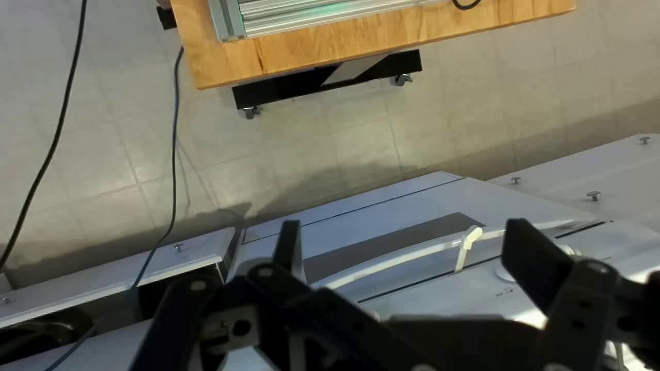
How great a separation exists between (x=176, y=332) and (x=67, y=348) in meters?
1.17

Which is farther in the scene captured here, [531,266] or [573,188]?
[573,188]

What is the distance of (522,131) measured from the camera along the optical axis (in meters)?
1.53

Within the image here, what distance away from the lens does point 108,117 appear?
129.7 cm

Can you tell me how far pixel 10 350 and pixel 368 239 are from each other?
1.02 metres

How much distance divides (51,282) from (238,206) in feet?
2.11

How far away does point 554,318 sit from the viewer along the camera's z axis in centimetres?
8.7

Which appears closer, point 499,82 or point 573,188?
point 573,188

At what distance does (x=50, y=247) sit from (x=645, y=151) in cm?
198.9

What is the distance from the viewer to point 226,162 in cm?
138.5

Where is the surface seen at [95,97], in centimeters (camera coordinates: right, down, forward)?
(-80.2, -30.7, 128.1)

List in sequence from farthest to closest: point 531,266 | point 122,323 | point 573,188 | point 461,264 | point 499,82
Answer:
point 499,82 → point 122,323 → point 573,188 → point 461,264 → point 531,266

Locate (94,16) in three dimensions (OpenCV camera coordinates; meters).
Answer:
(-0.779, -0.565, 1.241)

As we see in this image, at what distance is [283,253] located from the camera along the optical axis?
13.0 cm

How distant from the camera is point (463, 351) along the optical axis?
8.6cm

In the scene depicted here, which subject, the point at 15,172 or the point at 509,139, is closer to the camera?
the point at 15,172

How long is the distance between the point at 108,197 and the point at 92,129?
9.57 inches

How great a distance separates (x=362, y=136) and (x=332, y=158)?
0.14m

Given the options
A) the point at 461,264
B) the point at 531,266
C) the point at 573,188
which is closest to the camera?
the point at 531,266

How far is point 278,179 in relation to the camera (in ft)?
4.68

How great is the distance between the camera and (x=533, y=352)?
0.246 feet

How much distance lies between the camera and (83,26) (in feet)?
4.07

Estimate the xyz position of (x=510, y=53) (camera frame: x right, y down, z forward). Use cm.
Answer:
(69.8, -52.7, 148.1)
